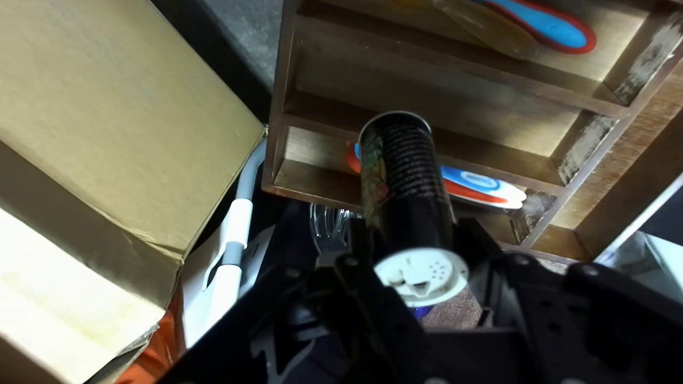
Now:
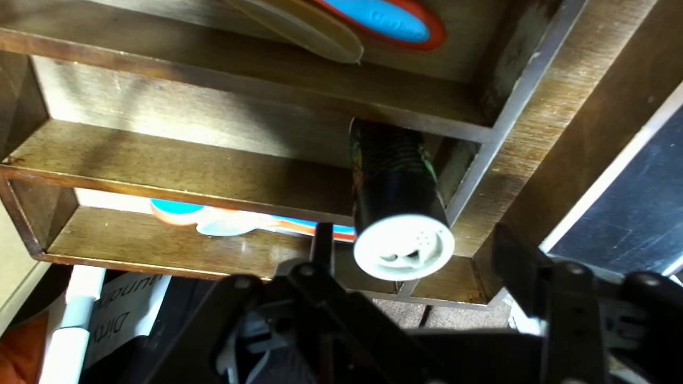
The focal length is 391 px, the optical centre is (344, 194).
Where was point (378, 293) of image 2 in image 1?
[505, 243]
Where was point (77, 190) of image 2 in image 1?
[287, 145]
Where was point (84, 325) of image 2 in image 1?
[238, 264]
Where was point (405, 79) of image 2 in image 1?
[560, 73]
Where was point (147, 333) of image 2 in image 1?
hidden
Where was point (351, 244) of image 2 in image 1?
[480, 207]
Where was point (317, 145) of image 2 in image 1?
[476, 122]
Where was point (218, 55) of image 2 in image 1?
[445, 48]
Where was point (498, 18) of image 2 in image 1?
[635, 33]
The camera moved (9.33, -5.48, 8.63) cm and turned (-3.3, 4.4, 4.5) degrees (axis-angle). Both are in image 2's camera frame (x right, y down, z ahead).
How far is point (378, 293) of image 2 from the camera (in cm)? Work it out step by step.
Match in image 1: (505, 243)
Lens distortion: small
With the camera's turn undone = (505, 243) rotated by (3.3, -4.4, -4.5) degrees = (473, 208)
Shift in x = 473 - 378 = 95 px
Pixels from centre = 473 - 344 = 129 px
Depth = (focal length × move right - pixels from centre × move ahead) / shift = (391 × 9.33 - 129 × 8.63) / 95 = (3648.03 - 1113.27) / 95 = 2534.76 / 95 = 26.7 cm
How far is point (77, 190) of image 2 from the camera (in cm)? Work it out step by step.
Match in image 1: (287, 145)
Lens distortion: small
With the camera's turn undone = (287, 145) rotated by (3.3, -4.4, -4.5) degrees = (251, 127)
Shift in x = 251 - 77 = 174 px
Pixels from centre = 251 - 344 = -93 px
Depth = (focal length × move right - pixels from centre × move ahead) / shift = (391 × 9.33 - (-93) × 8.63) / 174 = (3648.03 - (-802.59)) / 174 = 4450.62 / 174 = 25.6 cm
